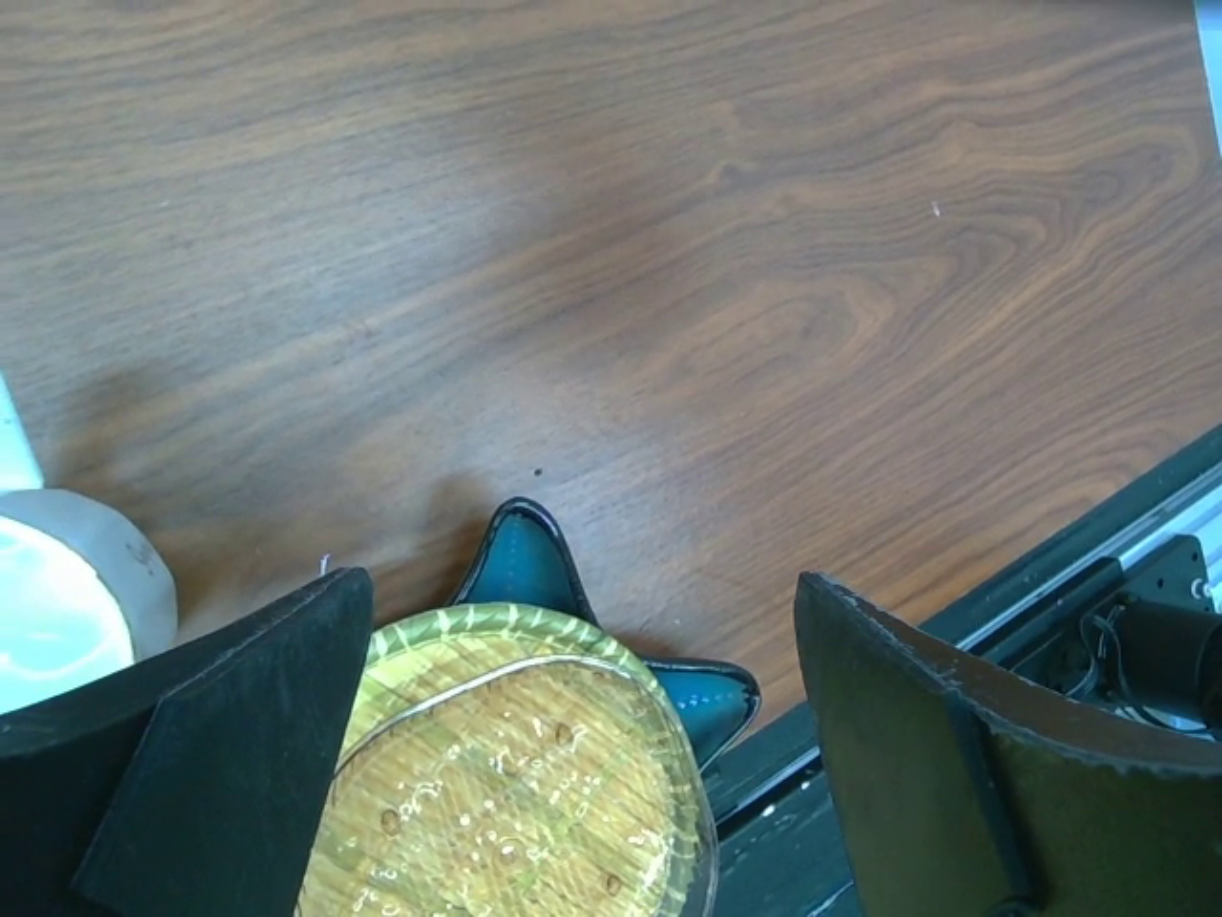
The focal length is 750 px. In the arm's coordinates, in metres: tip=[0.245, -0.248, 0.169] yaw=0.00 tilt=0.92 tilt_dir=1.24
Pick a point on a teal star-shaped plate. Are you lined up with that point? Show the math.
Teal star-shaped plate: at (518, 558)
Spot straight below the gripper: (438, 530)
Gap right in the image: about 0.021 m
Gap up in the image: about -0.008 m
Image right, in the arm's axes = (cos(yaw), sin(yaw)) = (cos(0.00), sin(0.00)) = (1.000, 0.000)
Image up, in the arm's axes = (-sin(yaw), cos(yaw)) = (0.000, 1.000)
Move = gap right * image right + gap up * image up = 0.021 * (1.000, 0.000) + (-0.008) * (0.000, 1.000) = (0.021, -0.008) m
New position = tip + move = (0.245, -0.248) + (0.021, -0.008) = (0.266, -0.256) m
Length of the move = sqrt(0.021^2 + (-0.008)^2) = 0.022 m
Lined up (within 0.02 m)? 0.022 >= 0.02, so no
